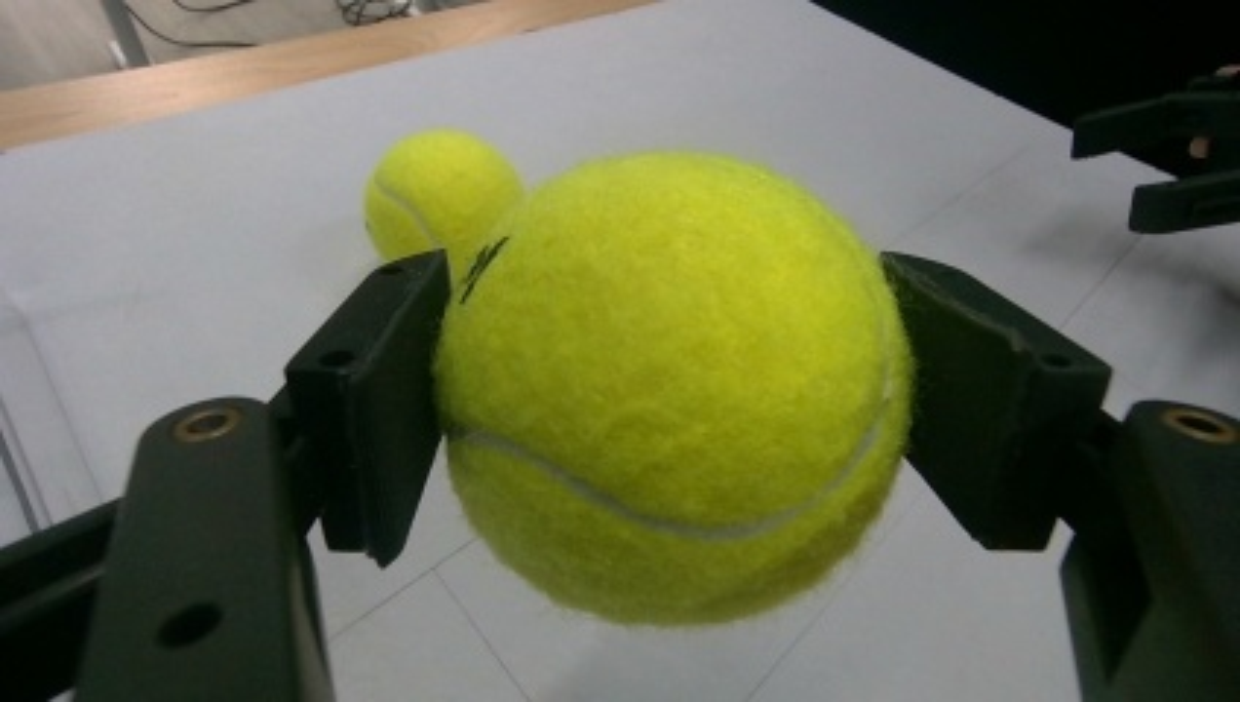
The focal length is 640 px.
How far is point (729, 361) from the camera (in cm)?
7.5
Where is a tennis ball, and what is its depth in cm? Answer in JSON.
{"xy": [674, 364], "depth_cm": 7.5}
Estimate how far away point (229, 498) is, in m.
0.062
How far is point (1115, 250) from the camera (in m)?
0.387
